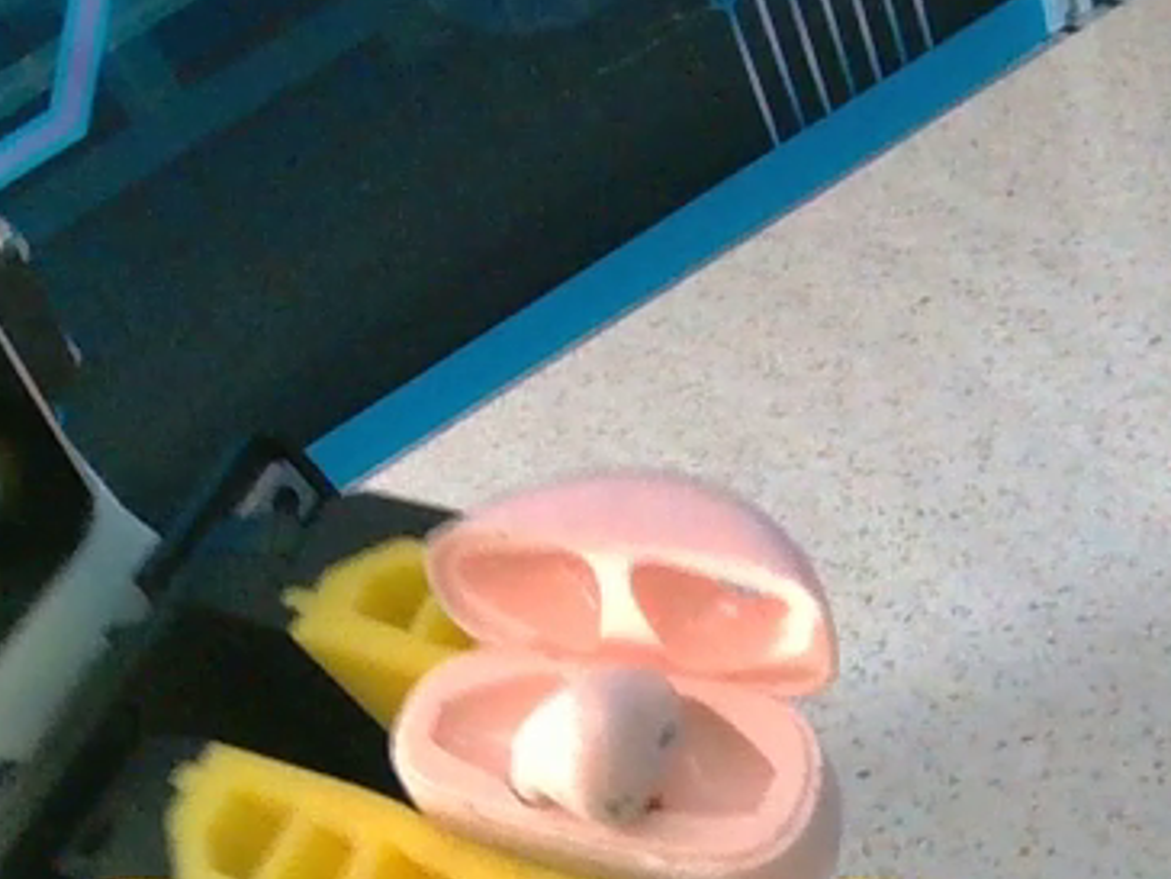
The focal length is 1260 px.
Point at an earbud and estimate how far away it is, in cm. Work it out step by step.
Location: (593, 748)
Endpoints: (526, 719), (668, 762)
Span in pixels = sqrt((668 - 526)**2 + (762 - 719)**2) = 148 px
Physical span ~ 1.5 cm
Distance = focal length * physical span / span in pixels = 1260 * 1.5 / 148 = 12.8 cm
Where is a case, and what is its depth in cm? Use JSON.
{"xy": [722, 835], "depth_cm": 12.2}
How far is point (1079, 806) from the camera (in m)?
0.357
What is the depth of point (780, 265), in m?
0.629
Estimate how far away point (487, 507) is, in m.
0.144
